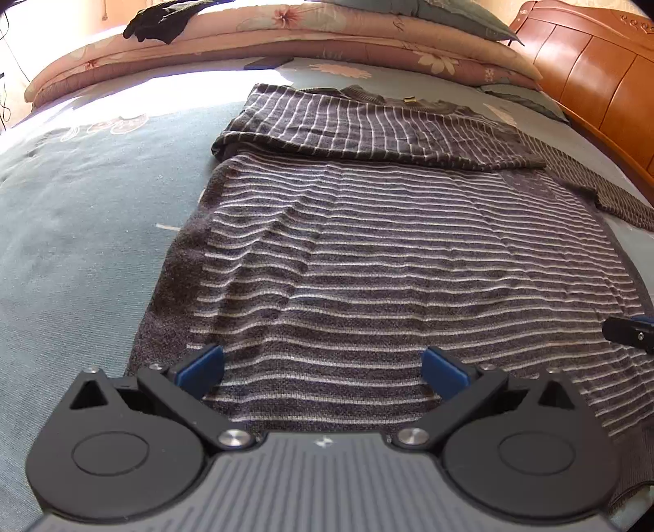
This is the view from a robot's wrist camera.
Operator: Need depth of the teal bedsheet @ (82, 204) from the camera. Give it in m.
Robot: It's 0.221 metres away.
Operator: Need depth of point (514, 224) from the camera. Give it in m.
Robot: It's 0.256 metres away.
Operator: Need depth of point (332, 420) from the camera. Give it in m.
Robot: It's 0.130 metres away.
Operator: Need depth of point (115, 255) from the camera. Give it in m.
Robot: It's 0.185 metres away.
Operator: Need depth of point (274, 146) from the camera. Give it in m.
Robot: It's 0.282 metres away.
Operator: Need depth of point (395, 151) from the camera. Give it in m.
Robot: It's 0.316 metres away.
